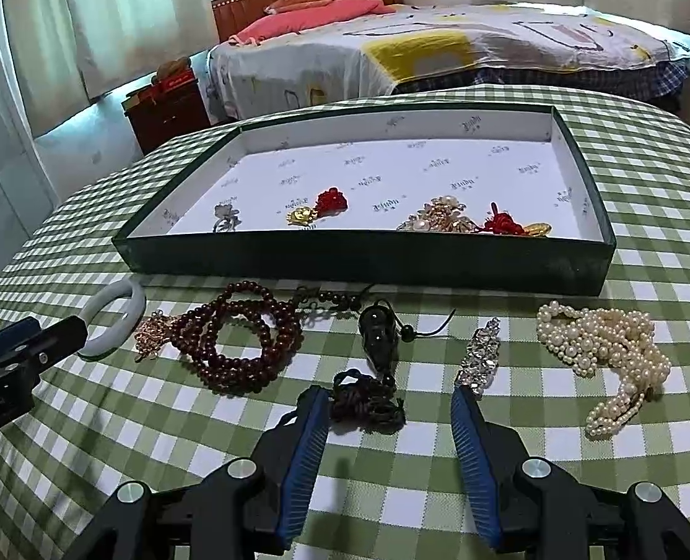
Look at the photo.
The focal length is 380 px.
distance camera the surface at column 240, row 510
The camera is 6.5 centimeters from the surface at column 240, row 510.
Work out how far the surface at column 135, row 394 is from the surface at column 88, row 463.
About 5.0 centimeters.
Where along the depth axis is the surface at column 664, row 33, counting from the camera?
86.5 centimeters from the camera.
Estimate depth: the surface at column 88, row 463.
It's about 15.3 centimeters away.
